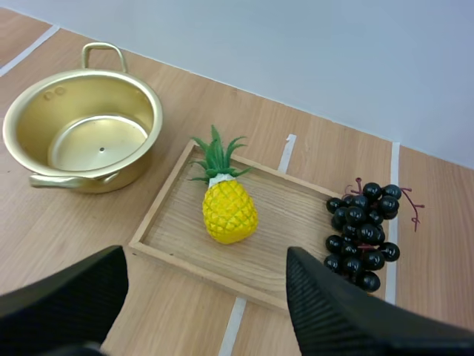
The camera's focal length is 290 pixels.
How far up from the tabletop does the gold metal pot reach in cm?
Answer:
It stands 9.2 centimetres high.
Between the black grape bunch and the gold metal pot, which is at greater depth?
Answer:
the gold metal pot
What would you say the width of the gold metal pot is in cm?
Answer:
I'd say 16.0 centimetres.
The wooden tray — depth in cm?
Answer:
Looks like 36.7 centimetres.
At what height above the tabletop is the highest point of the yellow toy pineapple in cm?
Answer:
Its top is 6.6 centimetres up.
